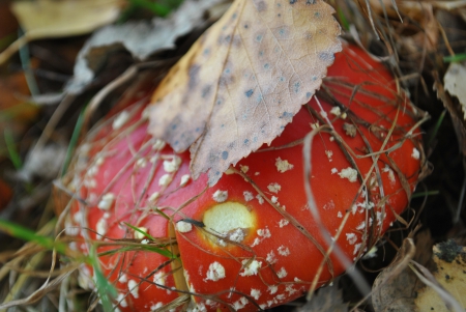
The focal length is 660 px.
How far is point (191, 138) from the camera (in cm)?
18.7
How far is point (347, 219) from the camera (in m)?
0.178
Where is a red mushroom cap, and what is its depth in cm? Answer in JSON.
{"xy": [254, 199], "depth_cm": 17.9}
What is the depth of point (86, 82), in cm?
24.9
